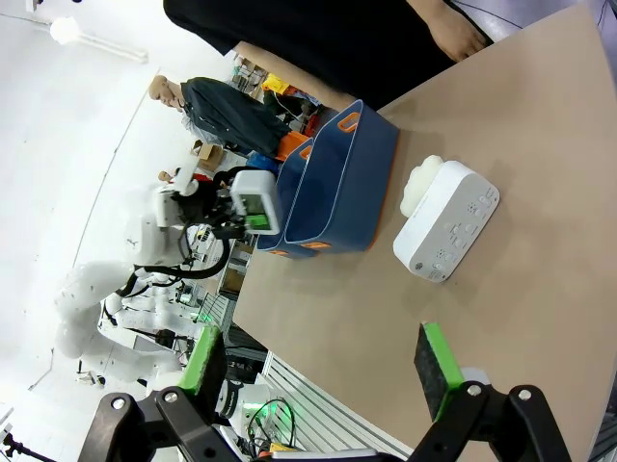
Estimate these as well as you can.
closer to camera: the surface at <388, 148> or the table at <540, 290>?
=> The table at <540, 290>
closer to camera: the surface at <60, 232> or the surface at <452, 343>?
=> The surface at <452, 343>
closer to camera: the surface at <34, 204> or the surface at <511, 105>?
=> The surface at <511, 105>
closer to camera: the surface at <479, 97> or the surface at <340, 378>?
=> The surface at <479, 97>
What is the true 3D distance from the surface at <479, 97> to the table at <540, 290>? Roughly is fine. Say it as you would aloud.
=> Thirty-one centimetres
